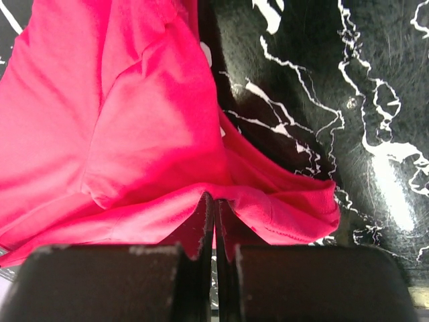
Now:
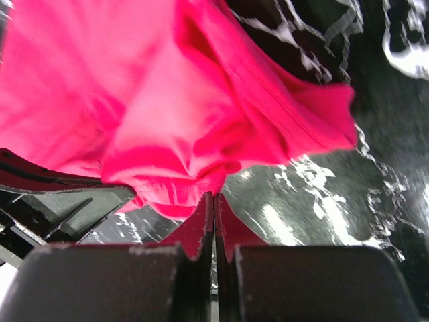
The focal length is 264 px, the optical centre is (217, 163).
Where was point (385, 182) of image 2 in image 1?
[366, 225]
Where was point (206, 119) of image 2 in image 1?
hidden
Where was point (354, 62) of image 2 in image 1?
[338, 148]
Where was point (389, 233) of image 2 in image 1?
hidden
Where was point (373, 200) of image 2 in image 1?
[356, 237]
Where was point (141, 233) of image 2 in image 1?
hidden
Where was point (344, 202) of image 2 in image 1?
[332, 239]
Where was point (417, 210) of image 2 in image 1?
[390, 241]
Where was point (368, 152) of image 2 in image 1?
[351, 206]
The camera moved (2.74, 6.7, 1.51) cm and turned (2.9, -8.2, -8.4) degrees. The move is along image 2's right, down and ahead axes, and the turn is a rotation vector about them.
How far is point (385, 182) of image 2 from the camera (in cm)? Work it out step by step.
Same point in image 1: (366, 225)
Lens distortion: small
Without the rotation = (366, 225) rotated by (-2.9, 8.2, 8.4) degrees = (410, 273)
Shift in y = 273 − 182 = 91 px
Pixels from centre = 273 − 163 = 110 px
Depth = (focal length × move down − pixels from centre × move ahead) ÷ shift = (264 × 6.7 − 110 × 1.51) ÷ 91 = (1768.8 − 166.1) ÷ 91 = 1602.7 ÷ 91 = 17.6 cm
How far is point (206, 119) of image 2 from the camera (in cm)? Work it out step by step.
Same point in image 1: hidden, so can't triangulate
Estimated depth ≈ 16.1 cm
